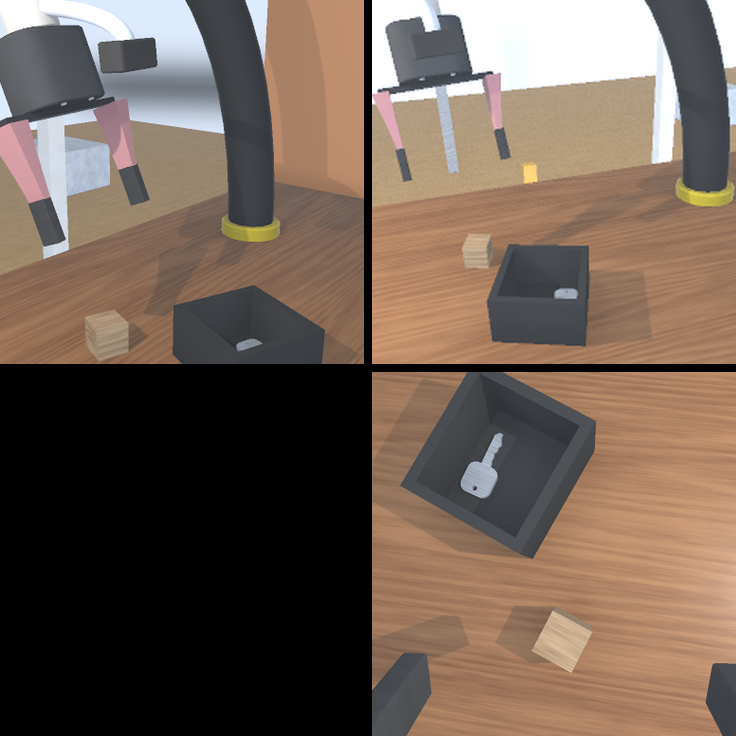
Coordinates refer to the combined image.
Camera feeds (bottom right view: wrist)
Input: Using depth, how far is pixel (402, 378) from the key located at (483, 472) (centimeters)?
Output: 11.1
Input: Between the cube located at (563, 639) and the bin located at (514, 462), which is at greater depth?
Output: bin
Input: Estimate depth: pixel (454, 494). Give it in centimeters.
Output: 27.4
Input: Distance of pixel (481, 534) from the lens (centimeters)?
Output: 27.3
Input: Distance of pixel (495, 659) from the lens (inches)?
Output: 10.4
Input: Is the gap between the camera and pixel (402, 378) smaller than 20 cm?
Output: no
